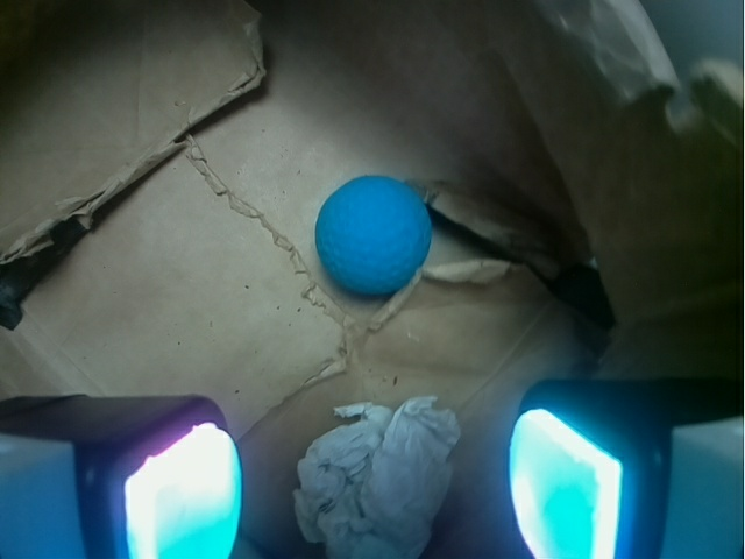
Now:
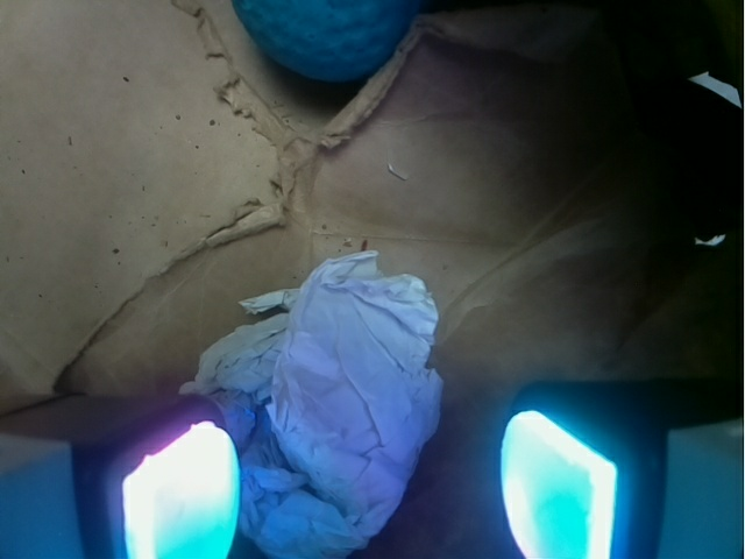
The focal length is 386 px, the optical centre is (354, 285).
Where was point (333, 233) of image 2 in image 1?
[375, 374]
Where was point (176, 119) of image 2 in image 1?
[277, 309]
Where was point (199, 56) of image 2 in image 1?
[291, 272]
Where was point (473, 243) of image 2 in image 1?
[463, 374]
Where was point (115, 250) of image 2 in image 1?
[237, 391]
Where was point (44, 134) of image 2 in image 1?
[193, 320]
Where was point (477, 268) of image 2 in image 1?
[468, 389]
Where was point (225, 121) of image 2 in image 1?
[306, 309]
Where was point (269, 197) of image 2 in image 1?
[337, 355]
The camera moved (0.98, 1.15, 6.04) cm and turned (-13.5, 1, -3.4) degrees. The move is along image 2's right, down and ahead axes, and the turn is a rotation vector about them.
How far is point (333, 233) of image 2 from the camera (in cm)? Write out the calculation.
In image 1: (375, 374)
Lens distortion: small
With the camera's turn undone = (375, 374) rotated by (13.5, -1, 3.4) degrees = (365, 282)
Disparity in y = 282 - 233 = 49 px
Pixels from centre = 282 - 285 = -3 px
Depth = (focal length × move down - pixels from centre × move ahead) / disparity = (386 × 1.15 - (-3) × 6.04) / 49 = (443.9 - (-18.12)) / 49 = 462.02 / 49 = 9.4 cm
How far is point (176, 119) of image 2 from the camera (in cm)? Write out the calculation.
In image 1: (277, 309)
Lens distortion: small
With the camera's turn undone = (277, 309) rotated by (13.5, -1, 3.4) degrees = (270, 212)
Disparity in x = 270 - 176 = 94 px
Pixels from centre = 270 - 354 = -84 px
Depth = (focal length × move right - pixels from centre × move ahead) / disparity = (386 × 0.98 - (-84) × 6.04) / 94 = (378.28 - (-507.36)) / 94 = 885.64 / 94 = 9.4 cm
